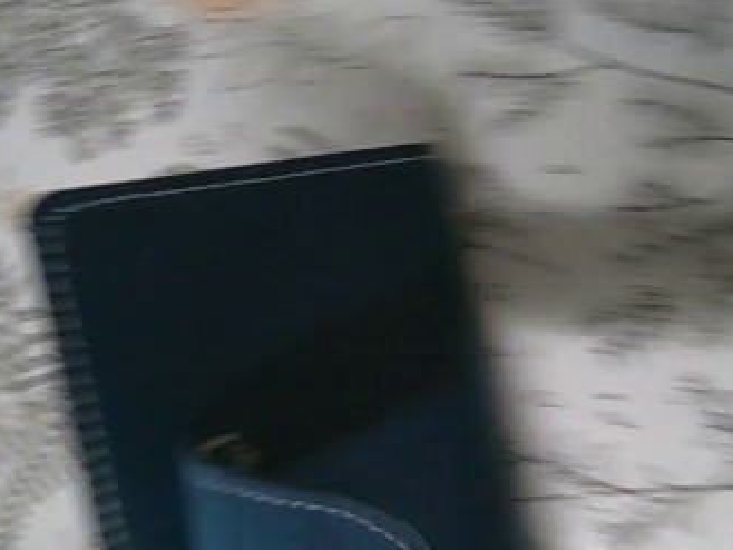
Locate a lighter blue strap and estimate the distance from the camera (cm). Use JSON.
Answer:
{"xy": [304, 542], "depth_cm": 12.3}

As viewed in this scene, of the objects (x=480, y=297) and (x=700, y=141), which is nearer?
(x=700, y=141)

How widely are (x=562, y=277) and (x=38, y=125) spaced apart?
14.2 centimetres

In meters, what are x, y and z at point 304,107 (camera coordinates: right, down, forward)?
(-0.013, -0.036, 0.192)

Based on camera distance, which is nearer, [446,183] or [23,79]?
[446,183]

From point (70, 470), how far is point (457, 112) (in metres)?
0.141

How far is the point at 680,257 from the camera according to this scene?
15.7 centimetres

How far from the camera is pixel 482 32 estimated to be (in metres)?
0.172

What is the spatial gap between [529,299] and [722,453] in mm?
46

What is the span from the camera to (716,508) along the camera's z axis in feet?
0.512

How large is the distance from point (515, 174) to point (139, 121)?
9.6cm

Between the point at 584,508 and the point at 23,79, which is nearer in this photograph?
the point at 584,508

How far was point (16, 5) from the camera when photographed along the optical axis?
23.0cm

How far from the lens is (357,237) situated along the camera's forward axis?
160mm

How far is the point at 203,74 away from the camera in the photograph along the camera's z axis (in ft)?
0.669

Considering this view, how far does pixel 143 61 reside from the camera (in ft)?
0.694

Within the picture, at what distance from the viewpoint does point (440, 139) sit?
0.178 meters

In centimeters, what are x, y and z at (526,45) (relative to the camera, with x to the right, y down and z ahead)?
(3.1, -4.4, 16.8)
